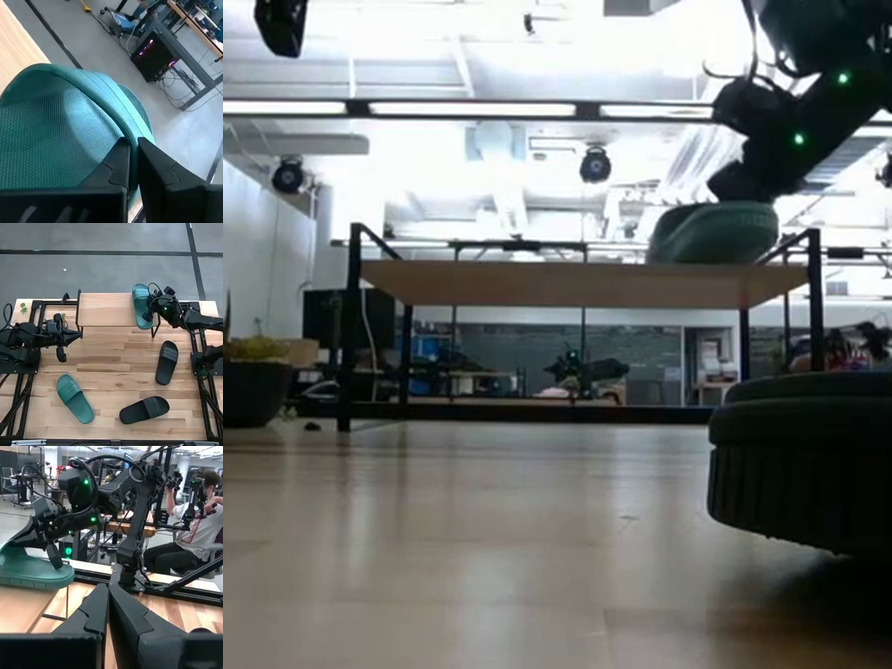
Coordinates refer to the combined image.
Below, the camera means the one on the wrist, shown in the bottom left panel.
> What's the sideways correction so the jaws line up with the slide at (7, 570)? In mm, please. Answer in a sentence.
Measured sideways from the fingers, the position of the slide at (7, 570) is 190 mm to the left.
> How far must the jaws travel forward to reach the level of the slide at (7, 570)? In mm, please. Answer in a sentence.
The remaining forward travel before the fingers are even with the slide at (7, 570) is 293 mm.
